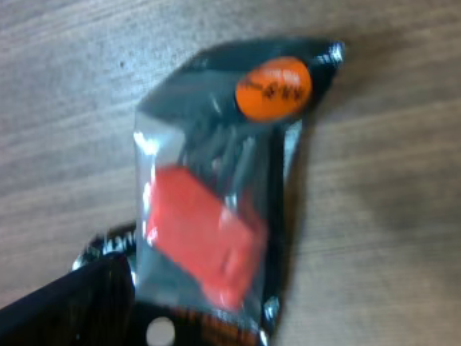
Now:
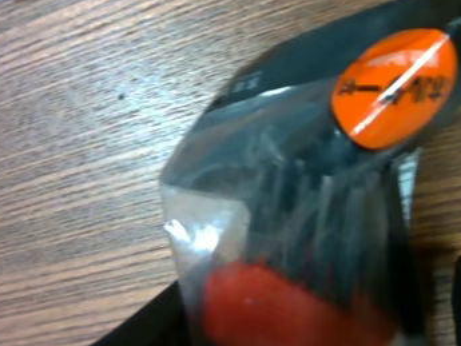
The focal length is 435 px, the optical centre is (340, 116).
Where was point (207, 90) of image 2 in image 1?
[179, 60]
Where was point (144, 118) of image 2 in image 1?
[137, 78]
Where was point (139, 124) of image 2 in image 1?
[133, 83]
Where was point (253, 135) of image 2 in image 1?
[199, 87]
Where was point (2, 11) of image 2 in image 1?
[38, 1]
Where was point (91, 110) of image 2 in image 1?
[101, 72]
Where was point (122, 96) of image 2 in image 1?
[122, 63]
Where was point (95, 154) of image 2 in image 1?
[103, 103]
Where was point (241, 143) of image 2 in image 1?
[192, 92]
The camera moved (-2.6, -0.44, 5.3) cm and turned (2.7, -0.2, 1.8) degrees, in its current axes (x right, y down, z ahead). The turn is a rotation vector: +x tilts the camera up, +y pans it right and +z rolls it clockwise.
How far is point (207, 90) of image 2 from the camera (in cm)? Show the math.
Match in image 1: (179, 60)
Lens distortion: small
Without the rotation = (179, 60) rotated by (-2.7, 0.2, -1.8) degrees = (180, 86)
Shift in x = 180 - 207 = -27 px
Pixels from centre = 180 - 340 = -160 px
Depth = (focal length * move right - pixels from centre * move ahead) / shift = (435 * (-2.6) - (-160) * 5.3) / (-27) = (-1131 - (-848)) / (-27) = -283 / (-27) = 10.5 cm
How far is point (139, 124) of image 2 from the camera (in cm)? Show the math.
Match in image 1: (133, 83)
Lens distortion: small
Without the rotation = (133, 83) rotated by (-2.7, 0.2, -1.8) degrees = (135, 110)
Shift in y = 110 - 124 = -14 px
Pixels from centre = 110 - 116 = -6 px
Depth = (focal length * move down - pixels from centre * move ahead) / shift = (435 * (-0.44) - (-6) * 5.3) / (-14) = (-191.4 - (-31.8)) / (-14) = -159.6 / (-14) = 11.4 cm
